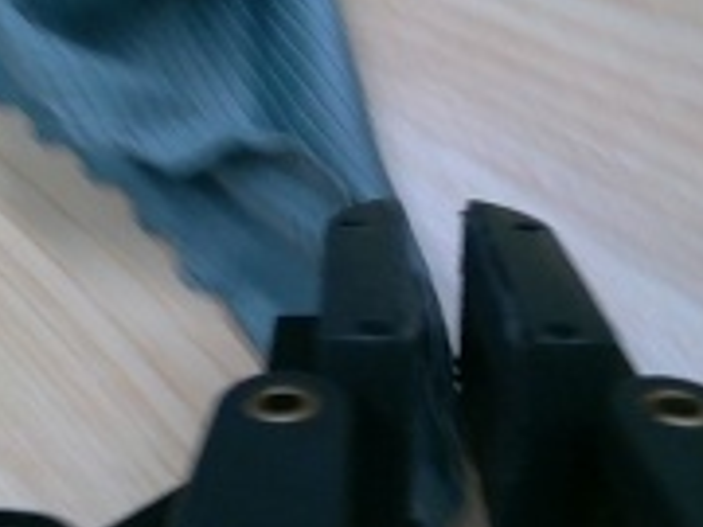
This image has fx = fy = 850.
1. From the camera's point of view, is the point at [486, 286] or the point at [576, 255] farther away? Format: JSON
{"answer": "point at [576, 255]"}
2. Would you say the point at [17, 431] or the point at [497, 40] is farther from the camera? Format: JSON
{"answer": "point at [497, 40]"}
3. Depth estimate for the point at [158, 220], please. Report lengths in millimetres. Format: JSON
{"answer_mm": 126}
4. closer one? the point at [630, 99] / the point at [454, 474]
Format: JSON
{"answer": "point at [454, 474]"}
